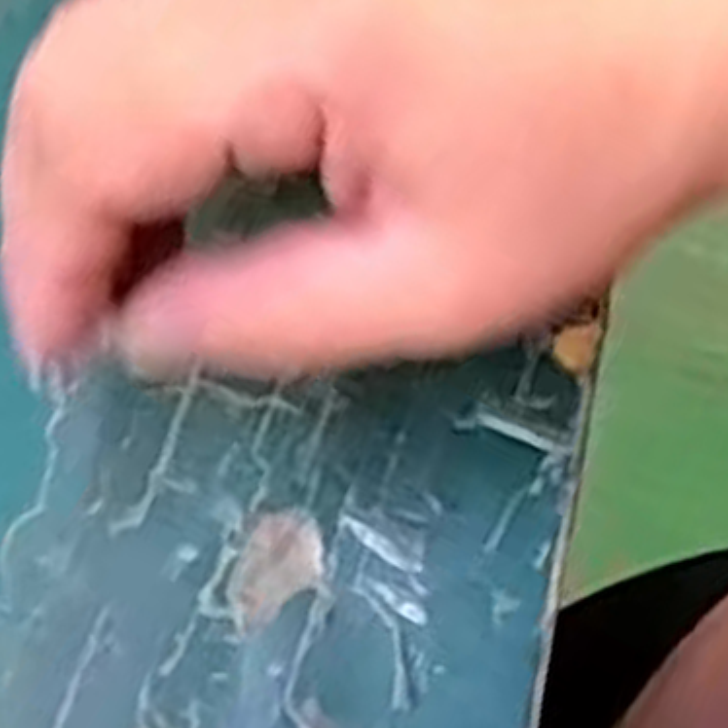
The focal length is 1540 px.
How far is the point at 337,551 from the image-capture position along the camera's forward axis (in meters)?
0.276

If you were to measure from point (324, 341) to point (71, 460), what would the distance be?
0.228 feet

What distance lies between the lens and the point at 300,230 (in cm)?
23.5

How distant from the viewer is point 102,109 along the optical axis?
216 mm

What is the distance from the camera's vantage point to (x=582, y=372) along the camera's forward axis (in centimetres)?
28.9

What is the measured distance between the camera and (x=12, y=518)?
0.282 metres

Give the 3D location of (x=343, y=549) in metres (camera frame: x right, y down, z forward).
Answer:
(-0.003, 0.032, 0.276)

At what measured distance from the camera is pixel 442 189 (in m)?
0.218

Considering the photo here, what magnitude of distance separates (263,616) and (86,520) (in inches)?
1.46

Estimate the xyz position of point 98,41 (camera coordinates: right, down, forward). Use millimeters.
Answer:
(-38, -47, 223)

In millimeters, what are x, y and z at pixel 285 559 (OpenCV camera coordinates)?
(-14, 34, 276)

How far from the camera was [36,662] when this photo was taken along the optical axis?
273mm

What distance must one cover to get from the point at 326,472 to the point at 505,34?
3.79 inches

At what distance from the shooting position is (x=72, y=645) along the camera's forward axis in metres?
0.274

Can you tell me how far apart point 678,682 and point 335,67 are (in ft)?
0.733

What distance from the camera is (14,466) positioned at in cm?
28.5
